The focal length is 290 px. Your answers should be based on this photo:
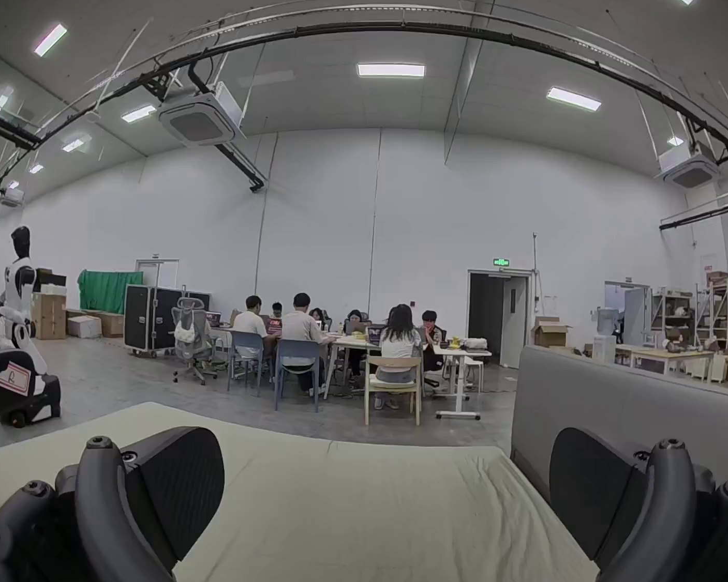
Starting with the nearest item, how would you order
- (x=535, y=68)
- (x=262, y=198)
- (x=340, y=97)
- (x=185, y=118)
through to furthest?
(x=185, y=118) → (x=535, y=68) → (x=340, y=97) → (x=262, y=198)

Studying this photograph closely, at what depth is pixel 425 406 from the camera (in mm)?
3495

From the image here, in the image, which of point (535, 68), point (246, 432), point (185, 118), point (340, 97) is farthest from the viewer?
point (340, 97)

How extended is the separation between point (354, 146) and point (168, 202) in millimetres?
5380

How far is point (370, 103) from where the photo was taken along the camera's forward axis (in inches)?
219.81

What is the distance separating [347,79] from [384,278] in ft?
13.805

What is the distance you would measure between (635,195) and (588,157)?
1910 mm

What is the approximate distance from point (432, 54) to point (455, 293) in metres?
4.767

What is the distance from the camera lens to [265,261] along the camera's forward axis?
6504 mm

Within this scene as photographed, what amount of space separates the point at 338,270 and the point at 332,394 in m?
3.094

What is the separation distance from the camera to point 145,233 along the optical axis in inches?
274.37

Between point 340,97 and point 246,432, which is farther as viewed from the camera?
point 340,97

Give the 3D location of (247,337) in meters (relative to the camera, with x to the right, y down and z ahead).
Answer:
(-1.466, 0.574, 3.499)

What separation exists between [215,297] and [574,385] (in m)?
7.241

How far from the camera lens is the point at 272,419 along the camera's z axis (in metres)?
2.702

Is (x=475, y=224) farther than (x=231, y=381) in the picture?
Yes

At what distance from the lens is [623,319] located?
609.2 centimetres

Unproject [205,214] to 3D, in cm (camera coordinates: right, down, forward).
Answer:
(-412.1, -195.7, 678.6)

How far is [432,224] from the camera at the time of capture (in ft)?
20.430

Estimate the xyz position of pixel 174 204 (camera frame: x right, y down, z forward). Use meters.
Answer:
(-5.291, -2.389, 6.925)

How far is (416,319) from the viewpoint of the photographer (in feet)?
20.032

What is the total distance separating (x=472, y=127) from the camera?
19.742ft

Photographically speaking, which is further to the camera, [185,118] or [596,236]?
[596,236]
